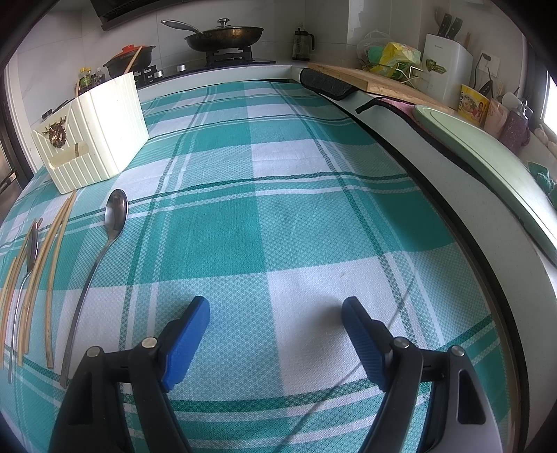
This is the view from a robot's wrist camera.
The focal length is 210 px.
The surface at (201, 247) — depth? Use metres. 0.146 metres
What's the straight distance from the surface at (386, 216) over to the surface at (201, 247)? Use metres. 0.150 metres
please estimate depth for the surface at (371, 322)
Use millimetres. 85 millimetres
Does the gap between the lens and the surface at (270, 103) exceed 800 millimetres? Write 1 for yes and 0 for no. 0
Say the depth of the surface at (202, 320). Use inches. 4.0 inches
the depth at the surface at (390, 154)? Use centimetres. 23.9 centimetres
